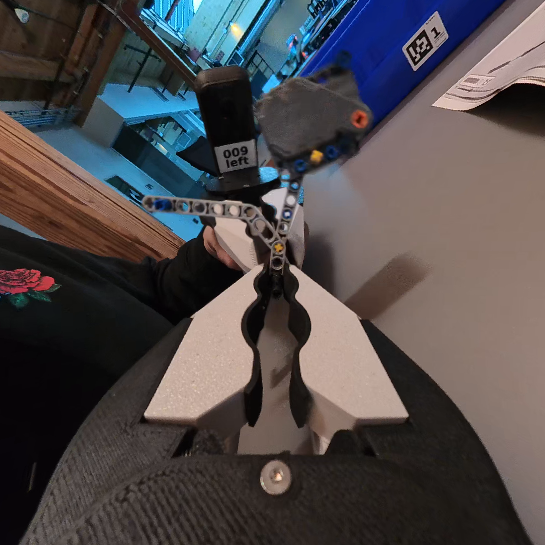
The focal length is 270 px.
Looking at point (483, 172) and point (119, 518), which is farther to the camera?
point (483, 172)

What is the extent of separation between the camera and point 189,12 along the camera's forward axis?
521.0 centimetres

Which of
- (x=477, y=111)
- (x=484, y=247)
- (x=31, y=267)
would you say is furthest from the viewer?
(x=31, y=267)

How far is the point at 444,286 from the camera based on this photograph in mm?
143

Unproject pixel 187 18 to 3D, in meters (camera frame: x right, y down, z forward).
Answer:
(-1.539, -4.558, 5.244)

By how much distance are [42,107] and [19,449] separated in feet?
18.136

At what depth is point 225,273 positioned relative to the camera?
0.361m

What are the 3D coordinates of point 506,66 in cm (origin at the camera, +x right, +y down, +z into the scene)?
(18.4, -15.9, 22.0)

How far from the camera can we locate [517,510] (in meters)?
0.076

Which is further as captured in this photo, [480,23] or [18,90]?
[18,90]

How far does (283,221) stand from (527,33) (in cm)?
27.1

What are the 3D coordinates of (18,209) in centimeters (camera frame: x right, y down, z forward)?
(-67.8, -16.1, 74.0)

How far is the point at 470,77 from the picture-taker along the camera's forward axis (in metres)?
0.252

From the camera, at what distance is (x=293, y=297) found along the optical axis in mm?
105

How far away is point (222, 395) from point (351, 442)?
0.106 feet

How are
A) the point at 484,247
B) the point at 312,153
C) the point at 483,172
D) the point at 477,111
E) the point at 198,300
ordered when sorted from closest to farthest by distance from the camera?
1. the point at 312,153
2. the point at 484,247
3. the point at 483,172
4. the point at 477,111
5. the point at 198,300

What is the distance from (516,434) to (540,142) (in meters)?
0.159

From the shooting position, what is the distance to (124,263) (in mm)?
434

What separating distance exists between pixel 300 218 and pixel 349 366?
142 mm

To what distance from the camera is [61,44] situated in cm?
399.2

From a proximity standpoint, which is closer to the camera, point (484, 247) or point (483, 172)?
point (484, 247)

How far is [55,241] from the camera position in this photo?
79.2cm

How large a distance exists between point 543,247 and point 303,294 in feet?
0.363
